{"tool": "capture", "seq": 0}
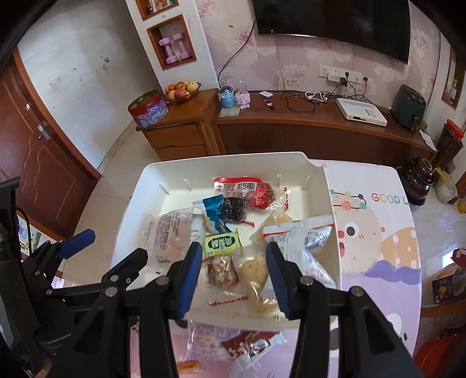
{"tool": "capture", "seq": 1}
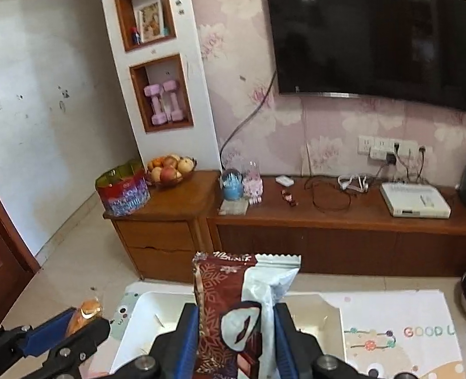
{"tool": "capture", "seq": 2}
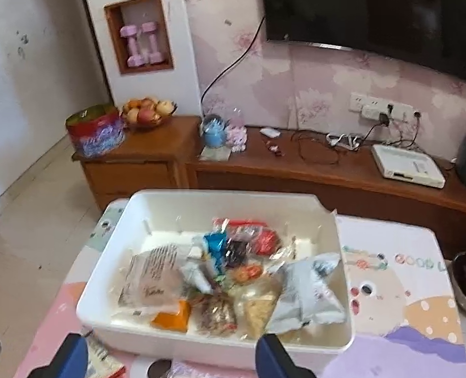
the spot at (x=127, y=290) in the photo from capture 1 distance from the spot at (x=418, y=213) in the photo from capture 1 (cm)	116.8
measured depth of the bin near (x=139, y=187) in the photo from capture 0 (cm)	28.8
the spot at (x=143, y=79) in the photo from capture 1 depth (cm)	131.7
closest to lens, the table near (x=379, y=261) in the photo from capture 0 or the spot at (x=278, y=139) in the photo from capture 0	table near (x=379, y=261) in the photo from capture 0
